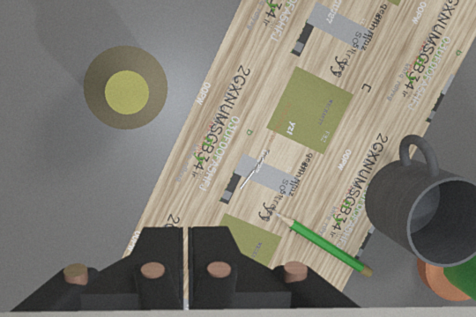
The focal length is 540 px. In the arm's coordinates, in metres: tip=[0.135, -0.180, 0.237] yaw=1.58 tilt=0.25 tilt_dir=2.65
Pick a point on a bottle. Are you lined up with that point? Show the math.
Bottle: at (125, 87)
Spot straight below the gripper: (139, 116)
Offset right in the picture ≈ -0.010 m
Offset up in the picture ≈ 0.024 m
Picture right, in the arm's axes = (cos(yaw), sin(yaw)) = (cos(1.58), sin(1.58)) = (-0.009, 1.000)
Picture up, in the arm's axes = (-sin(yaw), cos(yaw)) = (-1.000, -0.009)
Move = offset right · picture right + offset up · picture up = -0.010 · (-0.009, 1.000) + 0.024 · (-1.000, -0.009) = (-0.024, -0.010) m
Goal = tip + move = (0.135, -0.180) + (-0.024, -0.010) = (0.111, -0.190) m
Length of the move = √((-0.024)² + (-0.010)²) = 0.026 m
Lined up (within 0.02 m)? 0.026 ≥ 0.02, so no
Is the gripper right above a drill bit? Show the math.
Drill bit: at (254, 170)
Spot straight below the gripper: (139, 116)
Offset right in the picture ≈ 0.122 m
Offset up in the picture ≈ -0.073 m
Picture right, in the arm's axes = (cos(yaw), sin(yaw)) = (cos(1.58), sin(1.58)) = (-0.009, 1.000)
Picture up, in the arm's axes = (-sin(yaw), cos(yaw)) = (-1.000, -0.009)
Move = offset right · picture right + offset up · picture up = 0.122 · (-0.009, 1.000) + (-0.073) · (-1.000, -0.009) = (0.072, 0.123) m
Goal = tip + move = (0.135, -0.180) + (0.072, 0.123) = (0.207, -0.057) m
Length of the move = √(0.072² + 0.123²) = 0.143 m
Lined up (within 0.02 m)? 0.143 ≥ 0.02, so no
